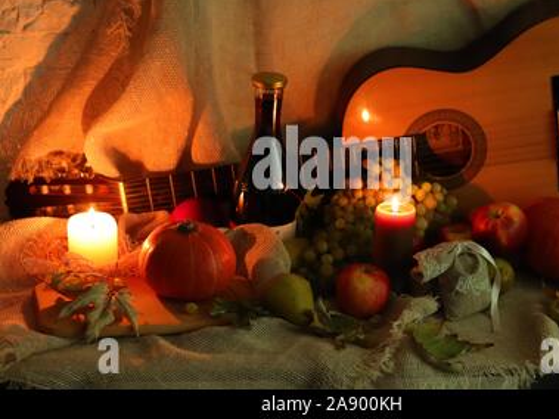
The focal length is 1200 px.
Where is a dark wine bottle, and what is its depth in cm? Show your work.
Location: (245, 183)
Edge pixels: (261, 223), (270, 73)
Span in the image = sqrt((270 - 261)**2 + (223 - 73)**2) = 150 px
Actual span ~ 22.7 cm
Depth = focal length * actual span / span in the image = 1200 * 22.7 / 150 = 181.6 cm
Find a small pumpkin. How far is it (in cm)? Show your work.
Location: (188, 261)
Edge pixels: (139, 257), (235, 264)
Span in the image = sqrt((235 - 139)**2 + (264 - 257)**2) = 96 px
Actual span ~ 13.1 cm
Depth = focal length * actual span / span in the image = 1200 * 13.1 / 96 = 163.8 cm
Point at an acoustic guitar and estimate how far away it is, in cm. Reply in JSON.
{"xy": [521, 109], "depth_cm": 184.1}
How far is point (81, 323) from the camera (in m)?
1.573
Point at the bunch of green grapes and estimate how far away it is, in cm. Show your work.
Location: (359, 227)
Edge pixels: (295, 260), (446, 192)
Span in the image = sqrt((446 - 295)**2 + (260 - 192)**2) = 166 px
Actual span ~ 23.9 cm
Depth = focal length * actual span / span in the image = 1200 * 23.9 / 166 = 172.8 cm
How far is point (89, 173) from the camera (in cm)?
187.1
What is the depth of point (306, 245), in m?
1.739
